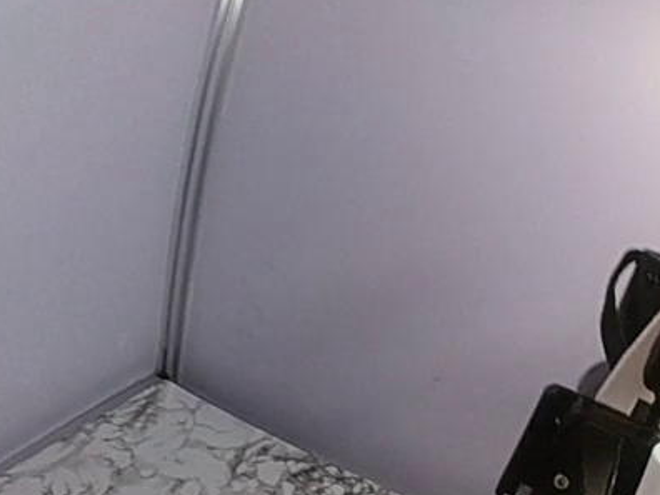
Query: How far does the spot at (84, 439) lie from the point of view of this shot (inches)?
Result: About 28 inches.
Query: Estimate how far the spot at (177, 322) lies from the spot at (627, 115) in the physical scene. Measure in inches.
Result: The distance is about 30 inches.
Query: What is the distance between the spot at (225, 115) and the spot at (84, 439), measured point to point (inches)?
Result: roughly 20 inches
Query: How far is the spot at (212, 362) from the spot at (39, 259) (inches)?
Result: The distance is about 15 inches.
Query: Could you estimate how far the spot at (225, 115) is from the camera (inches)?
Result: I'd estimate 33 inches.
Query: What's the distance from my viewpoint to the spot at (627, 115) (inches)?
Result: Looks like 24 inches.
